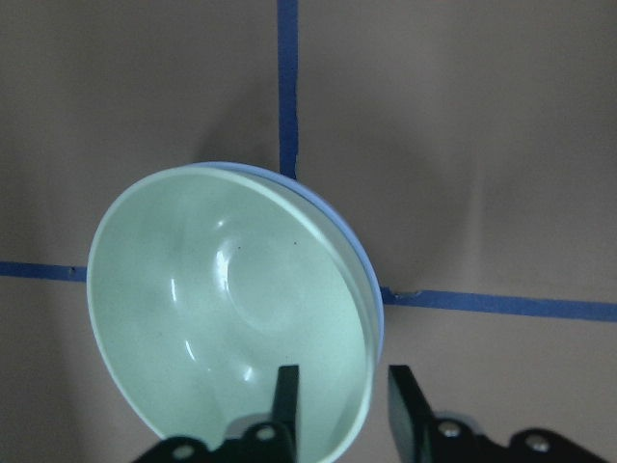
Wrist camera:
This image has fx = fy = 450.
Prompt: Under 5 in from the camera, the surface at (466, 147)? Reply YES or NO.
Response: NO

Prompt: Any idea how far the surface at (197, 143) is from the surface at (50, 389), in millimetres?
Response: 204

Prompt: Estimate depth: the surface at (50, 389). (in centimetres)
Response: 30.5

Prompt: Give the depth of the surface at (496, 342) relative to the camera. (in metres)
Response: 0.237

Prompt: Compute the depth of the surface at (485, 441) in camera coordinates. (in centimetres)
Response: 11.3

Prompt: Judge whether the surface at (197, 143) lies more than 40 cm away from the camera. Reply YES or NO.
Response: NO

